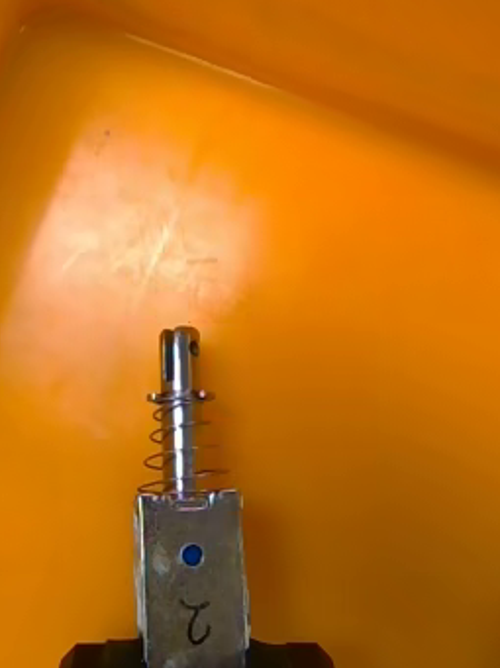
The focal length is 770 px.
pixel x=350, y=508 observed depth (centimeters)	12.1
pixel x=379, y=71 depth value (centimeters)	11.0
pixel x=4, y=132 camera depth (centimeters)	12.3
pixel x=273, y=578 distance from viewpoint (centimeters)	12.0
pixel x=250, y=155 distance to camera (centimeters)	12.4
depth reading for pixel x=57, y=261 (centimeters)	12.2
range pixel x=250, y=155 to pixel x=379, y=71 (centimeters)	2.5
